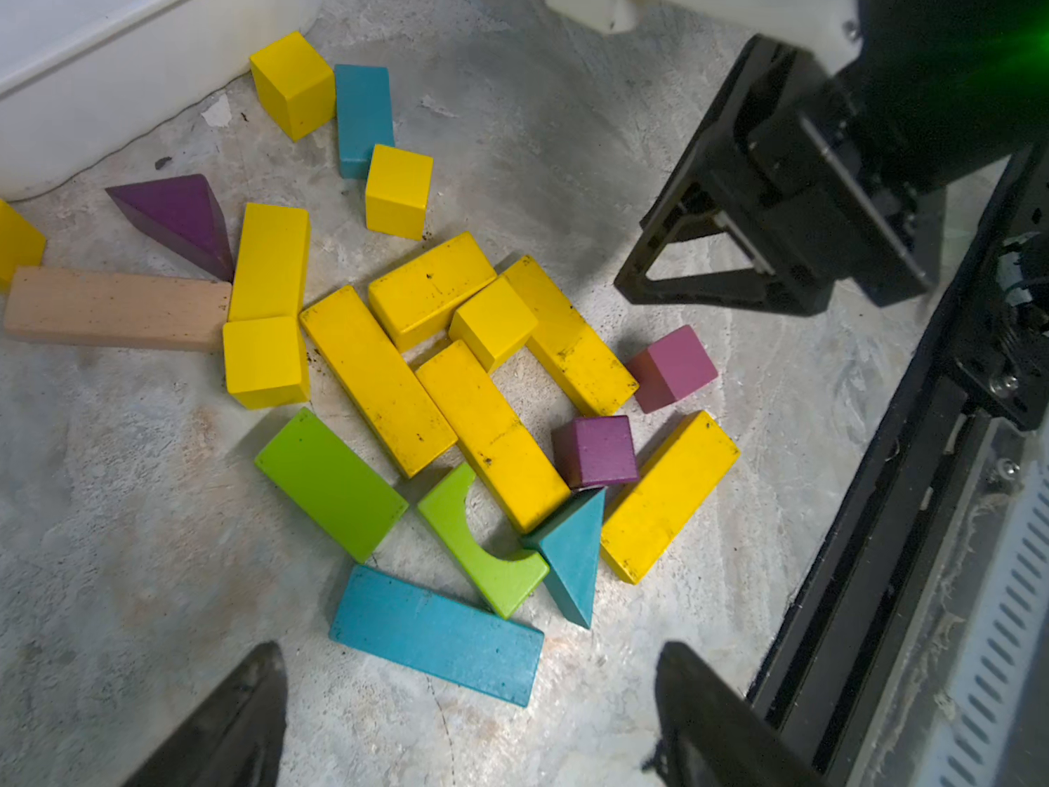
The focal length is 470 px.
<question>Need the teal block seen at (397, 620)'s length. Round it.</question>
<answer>around 9 cm</answer>
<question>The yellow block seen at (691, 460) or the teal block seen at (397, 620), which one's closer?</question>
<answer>The teal block is nearer the lens.</answer>
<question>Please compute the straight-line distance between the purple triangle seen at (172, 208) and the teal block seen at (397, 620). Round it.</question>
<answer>It comes to 20 cm.</answer>
